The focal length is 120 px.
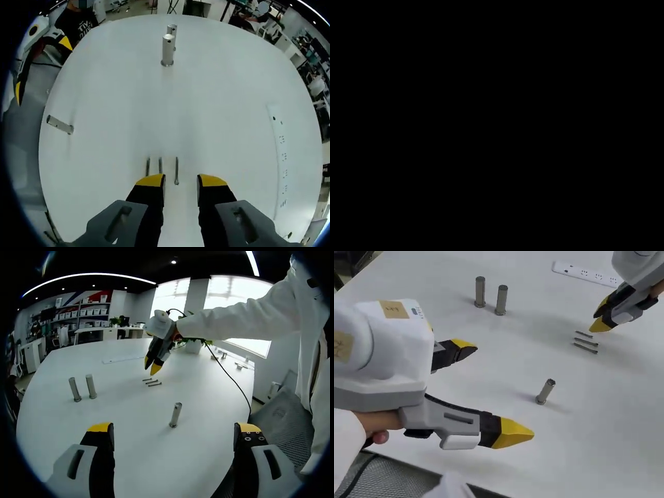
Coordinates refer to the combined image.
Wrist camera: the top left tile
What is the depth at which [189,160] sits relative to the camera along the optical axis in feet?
0.52

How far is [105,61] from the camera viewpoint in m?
0.22

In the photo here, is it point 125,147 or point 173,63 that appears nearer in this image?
point 125,147

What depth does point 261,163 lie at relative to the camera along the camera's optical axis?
15.0 cm

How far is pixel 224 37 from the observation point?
27.2 centimetres

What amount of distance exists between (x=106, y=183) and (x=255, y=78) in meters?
0.39

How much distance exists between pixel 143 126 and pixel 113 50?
233 mm

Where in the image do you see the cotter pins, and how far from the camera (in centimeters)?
[160, 165], 15.5 centimeters

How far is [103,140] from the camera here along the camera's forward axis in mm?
165

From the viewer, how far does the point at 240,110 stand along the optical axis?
0.599 ft

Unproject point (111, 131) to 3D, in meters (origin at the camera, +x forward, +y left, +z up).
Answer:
(0.170, 0.086, -0.013)

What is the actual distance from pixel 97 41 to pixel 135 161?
398 mm

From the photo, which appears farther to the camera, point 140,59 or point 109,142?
point 140,59

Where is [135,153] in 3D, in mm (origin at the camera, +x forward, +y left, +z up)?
(160, 44, -44)

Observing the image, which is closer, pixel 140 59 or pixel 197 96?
pixel 197 96

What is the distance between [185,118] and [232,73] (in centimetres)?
16.9

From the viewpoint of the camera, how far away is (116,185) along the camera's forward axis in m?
0.14

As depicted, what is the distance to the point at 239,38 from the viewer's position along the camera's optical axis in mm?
283
